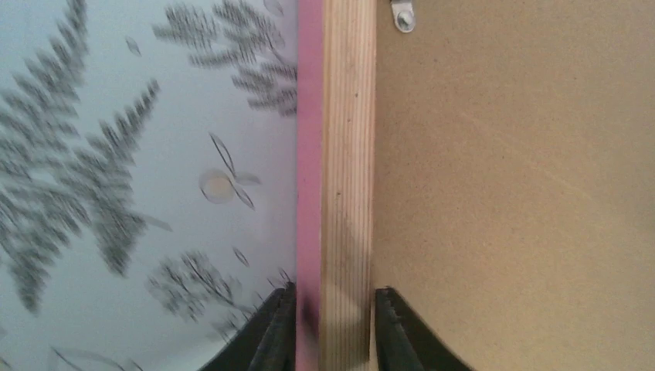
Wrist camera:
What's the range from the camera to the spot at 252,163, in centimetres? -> That's 9.7 centimetres.
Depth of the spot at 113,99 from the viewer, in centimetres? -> Around 8.2 centimetres.
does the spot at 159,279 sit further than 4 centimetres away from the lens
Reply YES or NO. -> YES
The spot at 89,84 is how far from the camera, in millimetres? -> 80 millimetres.
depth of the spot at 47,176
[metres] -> 0.078 metres, roughly.
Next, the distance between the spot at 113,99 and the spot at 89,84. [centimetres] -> That's roughly 0.6 centimetres.
